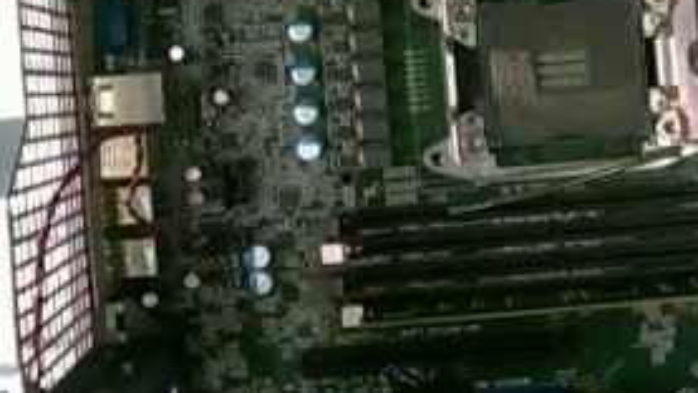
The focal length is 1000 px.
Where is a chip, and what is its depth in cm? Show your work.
Position in the image: (560, 59)
Edges: (483, 75), (646, 66)
Span in pixels = sqrt((646 - 483)^2 + (75 - 66)^2) = 163 px
Actual span ≈ 5.8 cm
Distance from the camera = focal length * actual span / span in pixels = 1000 * 5.8 / 163 = 35.6 cm
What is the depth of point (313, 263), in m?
0.353
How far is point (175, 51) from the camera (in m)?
0.343
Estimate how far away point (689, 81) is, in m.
0.345
